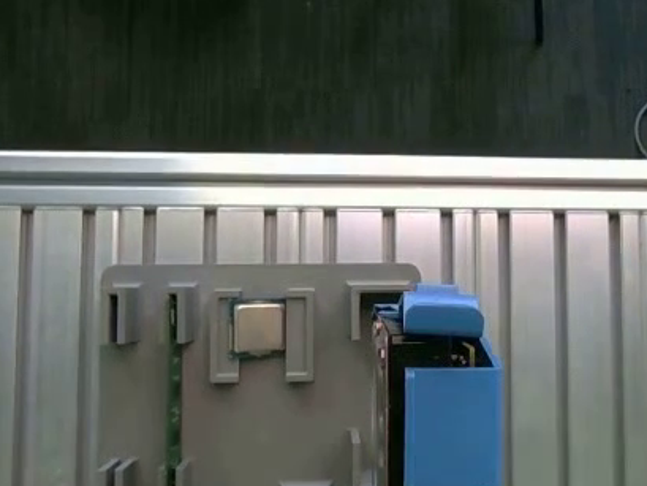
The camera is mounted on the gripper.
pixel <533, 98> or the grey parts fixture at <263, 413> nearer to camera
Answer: Going with the grey parts fixture at <263, 413>.
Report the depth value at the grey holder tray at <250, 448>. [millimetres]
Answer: Maybe 405 mm.
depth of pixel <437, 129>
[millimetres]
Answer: It's 1249 mm away.
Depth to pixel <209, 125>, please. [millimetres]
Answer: Roughly 1264 mm from the viewpoint.
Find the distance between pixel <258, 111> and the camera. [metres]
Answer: I'd estimate 1.264 m.
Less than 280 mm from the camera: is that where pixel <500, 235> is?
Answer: No.
